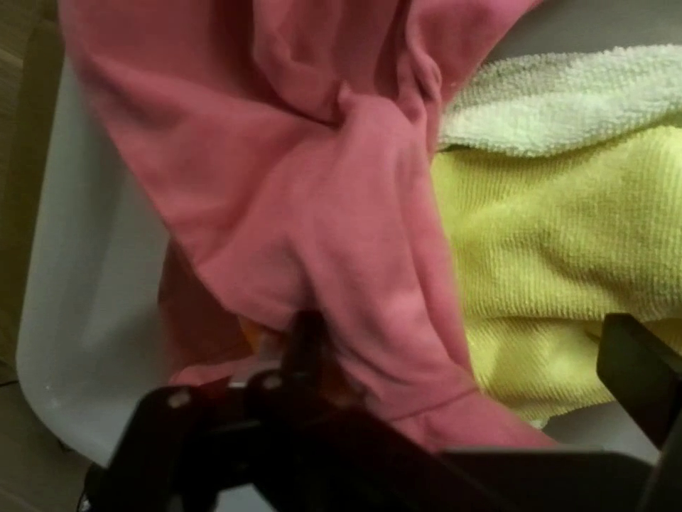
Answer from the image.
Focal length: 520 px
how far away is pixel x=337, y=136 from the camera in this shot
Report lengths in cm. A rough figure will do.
Approximately 15 cm
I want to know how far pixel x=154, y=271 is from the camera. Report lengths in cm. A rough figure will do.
Approximately 24 cm
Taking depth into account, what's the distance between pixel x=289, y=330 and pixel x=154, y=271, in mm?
Approximately 115 mm
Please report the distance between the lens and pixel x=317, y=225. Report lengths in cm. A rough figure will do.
Approximately 14 cm
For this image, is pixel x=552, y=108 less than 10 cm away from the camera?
No
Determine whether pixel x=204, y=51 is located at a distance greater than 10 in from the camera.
No
